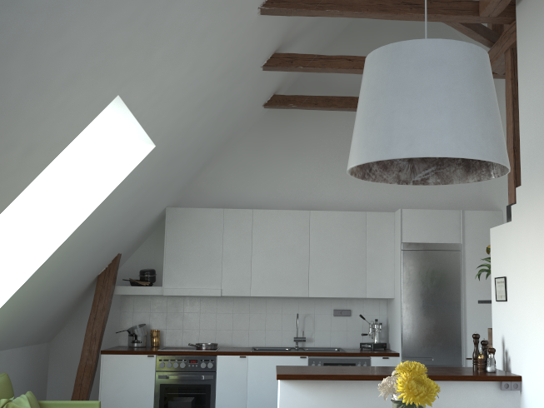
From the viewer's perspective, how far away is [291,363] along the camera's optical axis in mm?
7293

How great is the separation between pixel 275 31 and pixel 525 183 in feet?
8.07

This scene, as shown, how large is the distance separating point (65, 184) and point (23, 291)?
89 centimetres

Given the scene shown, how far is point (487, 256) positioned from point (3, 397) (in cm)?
463

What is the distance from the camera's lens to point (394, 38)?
27.9ft

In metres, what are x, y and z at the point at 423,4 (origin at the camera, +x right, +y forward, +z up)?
(1.11, 5.32, 1.46)

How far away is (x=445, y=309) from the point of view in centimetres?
733

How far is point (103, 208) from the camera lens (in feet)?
19.5

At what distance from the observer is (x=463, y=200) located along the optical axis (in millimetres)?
8265

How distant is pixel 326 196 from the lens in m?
8.27

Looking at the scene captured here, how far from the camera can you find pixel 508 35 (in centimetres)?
543

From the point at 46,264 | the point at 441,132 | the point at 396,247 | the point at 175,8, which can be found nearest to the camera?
the point at 441,132

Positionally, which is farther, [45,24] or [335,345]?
[335,345]

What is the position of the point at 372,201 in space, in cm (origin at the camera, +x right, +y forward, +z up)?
(114, 826, 2)

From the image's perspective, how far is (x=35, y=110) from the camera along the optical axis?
3682mm

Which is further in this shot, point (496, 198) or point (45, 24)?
point (496, 198)

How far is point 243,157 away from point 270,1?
10.4 ft

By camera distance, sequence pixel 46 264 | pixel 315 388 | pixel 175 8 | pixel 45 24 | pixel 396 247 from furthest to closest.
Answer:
pixel 396 247, pixel 46 264, pixel 315 388, pixel 175 8, pixel 45 24

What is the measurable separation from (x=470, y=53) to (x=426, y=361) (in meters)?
4.87

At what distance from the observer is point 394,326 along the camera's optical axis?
7649 mm

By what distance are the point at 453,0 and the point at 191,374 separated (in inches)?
168

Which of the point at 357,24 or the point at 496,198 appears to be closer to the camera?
the point at 496,198

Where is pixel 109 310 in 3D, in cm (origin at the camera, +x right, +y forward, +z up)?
(-164, 764, -108)
